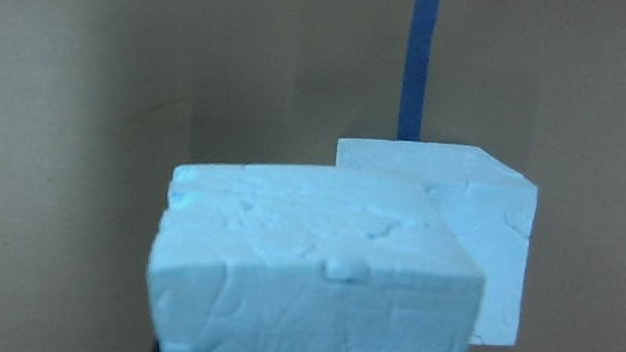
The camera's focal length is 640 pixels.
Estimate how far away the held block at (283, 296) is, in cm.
11.6
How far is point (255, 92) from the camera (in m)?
0.271
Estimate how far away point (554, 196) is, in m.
0.281
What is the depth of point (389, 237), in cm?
12.6
